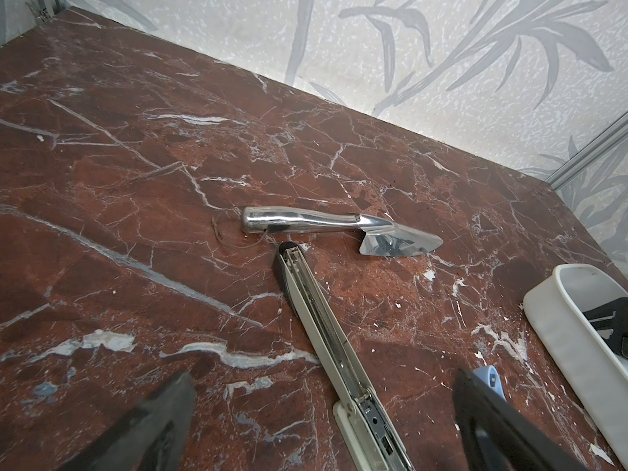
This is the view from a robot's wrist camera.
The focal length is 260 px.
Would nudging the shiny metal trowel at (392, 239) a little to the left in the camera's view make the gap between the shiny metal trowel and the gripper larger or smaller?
smaller
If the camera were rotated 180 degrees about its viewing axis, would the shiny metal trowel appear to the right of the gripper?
no
